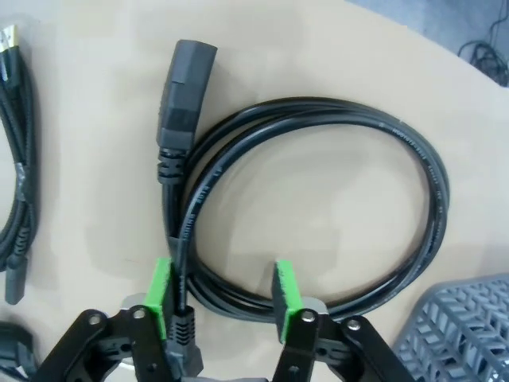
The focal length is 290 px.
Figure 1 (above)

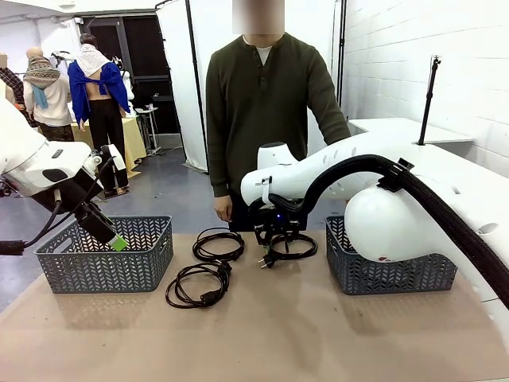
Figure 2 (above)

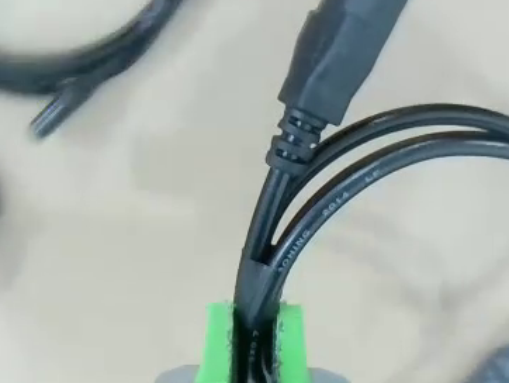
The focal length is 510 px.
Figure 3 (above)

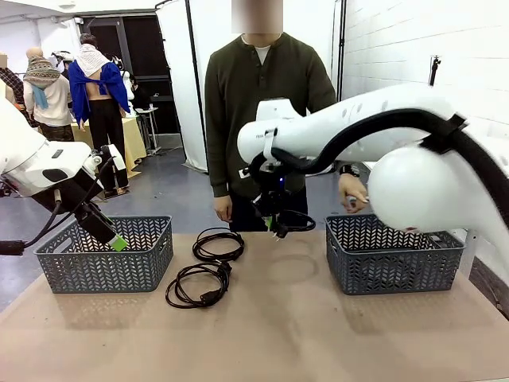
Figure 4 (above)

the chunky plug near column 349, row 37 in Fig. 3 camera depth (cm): 13.3
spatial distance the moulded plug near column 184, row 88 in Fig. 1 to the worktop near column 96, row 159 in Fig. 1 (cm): 5.9
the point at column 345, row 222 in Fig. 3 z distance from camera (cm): 25.8
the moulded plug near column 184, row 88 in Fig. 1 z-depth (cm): 11.4
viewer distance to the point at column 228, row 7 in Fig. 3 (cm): 23.0
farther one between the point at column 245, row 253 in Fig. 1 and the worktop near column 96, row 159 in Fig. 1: point at column 245, row 253 in Fig. 1
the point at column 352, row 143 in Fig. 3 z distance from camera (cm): 14.3
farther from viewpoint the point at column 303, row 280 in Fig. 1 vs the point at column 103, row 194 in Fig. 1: point at column 303, row 280 in Fig. 1
